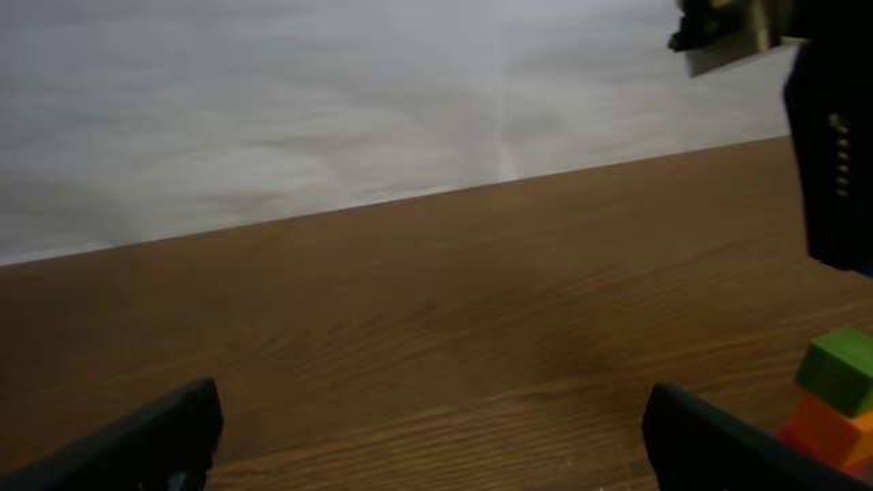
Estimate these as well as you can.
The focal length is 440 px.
[request] What three-part shift, in the hand's frame, reaches the orange cube located at x=835, y=435?
[A] 20.1 centimetres to the left, 11.1 centimetres up and 9.9 centimetres forward [B] 20.1 centimetres to the left, 11.1 centimetres down and 9.9 centimetres forward [C] 20.1 centimetres to the right, 11.1 centimetres down and 9.9 centimetres forward [D] 20.1 centimetres to the right, 11.1 centimetres up and 9.9 centimetres forward
[reply] [C] 20.1 centimetres to the right, 11.1 centimetres down and 9.9 centimetres forward
[request] How far away along the pointing direction is the green cube located at x=835, y=374 from the gripper fingertips?
[A] 10.6 centimetres [B] 5.5 centimetres
[reply] [A] 10.6 centimetres
[request] I'm aiming for the green cube located at x=835, y=374: left or right from here?
[A] right [B] left
[reply] [A] right
